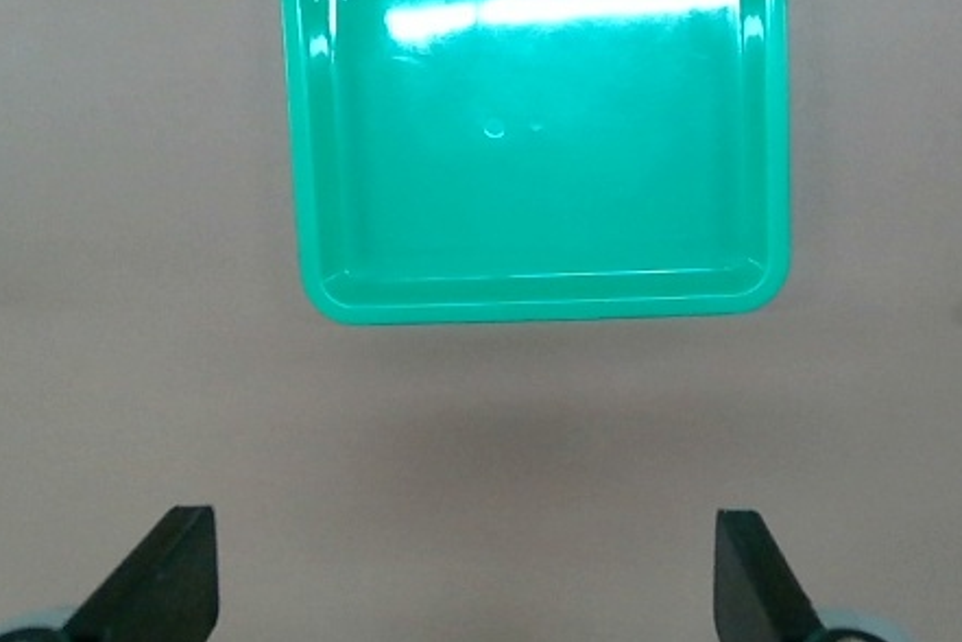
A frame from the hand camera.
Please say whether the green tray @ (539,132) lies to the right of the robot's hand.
yes
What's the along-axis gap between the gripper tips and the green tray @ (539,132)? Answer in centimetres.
43.6
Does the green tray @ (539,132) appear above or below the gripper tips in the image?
above
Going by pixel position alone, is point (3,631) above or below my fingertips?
below
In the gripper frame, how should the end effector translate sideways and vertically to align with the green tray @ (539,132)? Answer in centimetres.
2.2 right / 7.7 up
